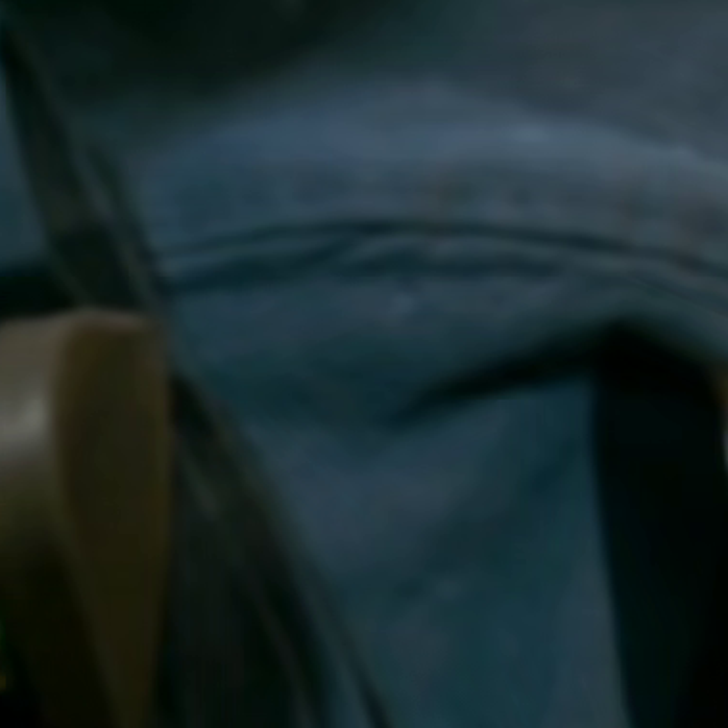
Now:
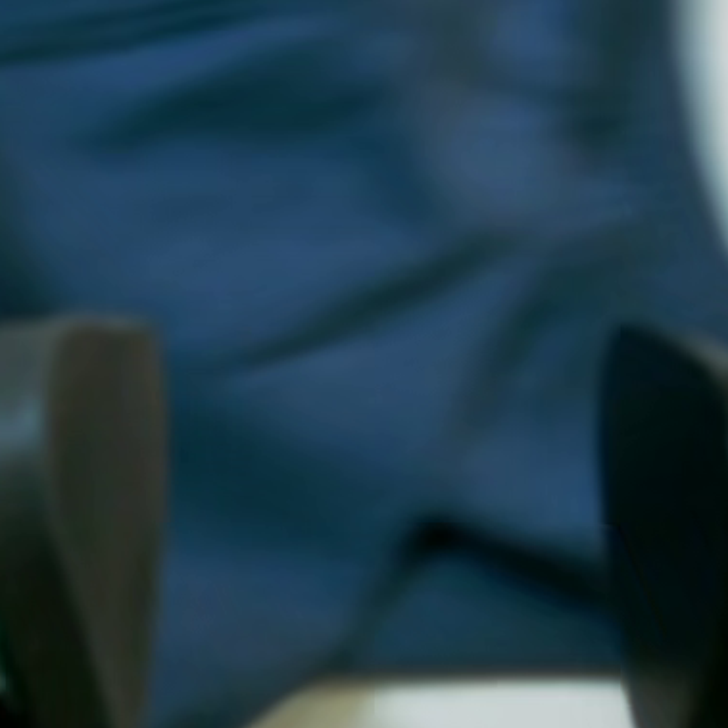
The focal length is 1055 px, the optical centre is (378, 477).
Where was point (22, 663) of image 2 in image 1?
on the gripper
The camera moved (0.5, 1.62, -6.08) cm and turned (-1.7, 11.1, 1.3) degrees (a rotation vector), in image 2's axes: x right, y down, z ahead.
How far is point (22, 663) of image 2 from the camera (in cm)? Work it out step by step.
Match in image 1: it moves with the camera, so can't triangulate
Estimated depth ≈ 8.4 cm
